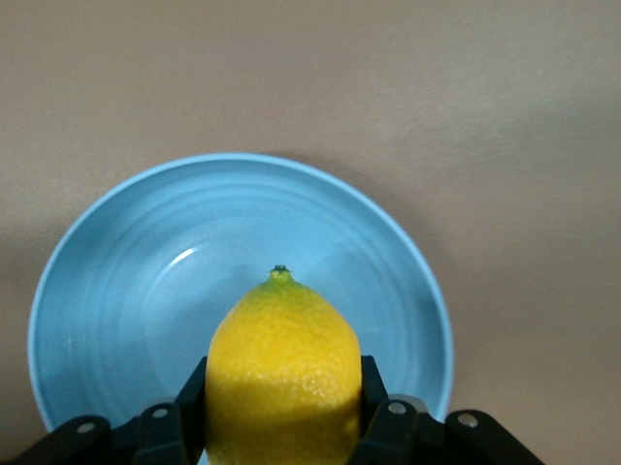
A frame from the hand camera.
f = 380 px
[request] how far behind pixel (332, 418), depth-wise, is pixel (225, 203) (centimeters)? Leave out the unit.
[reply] 6.2
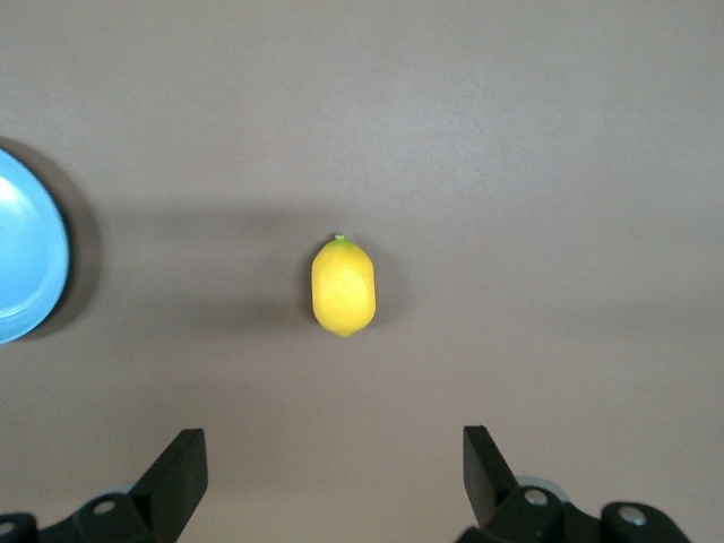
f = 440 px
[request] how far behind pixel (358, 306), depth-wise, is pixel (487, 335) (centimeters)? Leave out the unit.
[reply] 7.4
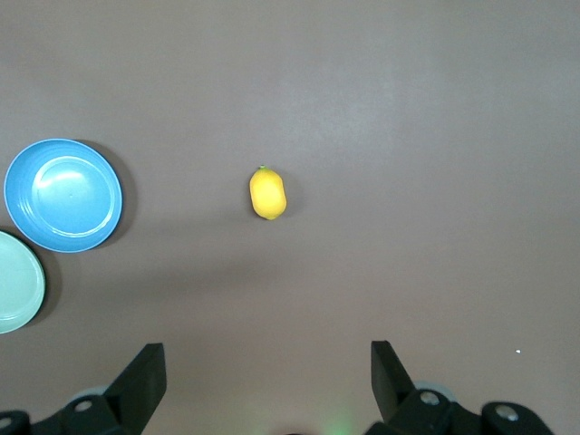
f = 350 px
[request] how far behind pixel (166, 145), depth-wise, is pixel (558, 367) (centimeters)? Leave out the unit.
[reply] 9.2
